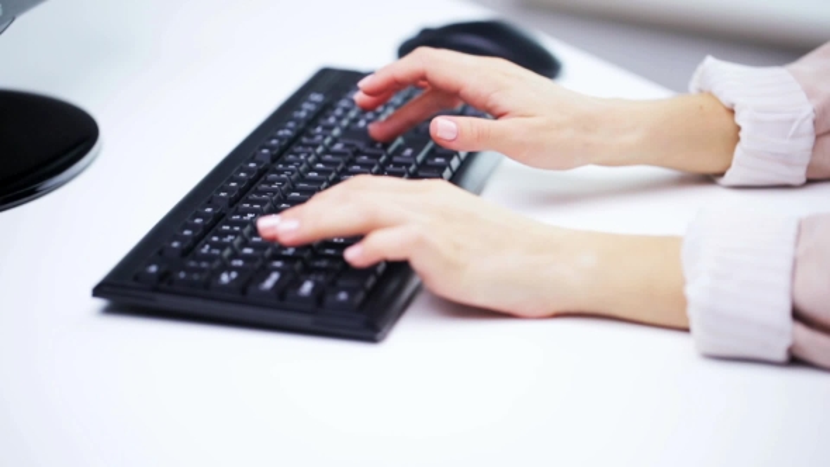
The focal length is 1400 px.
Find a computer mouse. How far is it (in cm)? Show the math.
Location: (488, 44)
Endpoints: (405, 41), (559, 61)
Span in pixels = √((559 − 405)² + (61 − 41)²) = 155 px
Real span ≈ 10.9 cm
Depth = focal length × real span ÷ span in pixels = 1400 × 10.9 ÷ 155 = 98.5 cm
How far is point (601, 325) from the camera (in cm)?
67.7
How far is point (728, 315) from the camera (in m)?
0.644
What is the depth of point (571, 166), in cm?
82.1
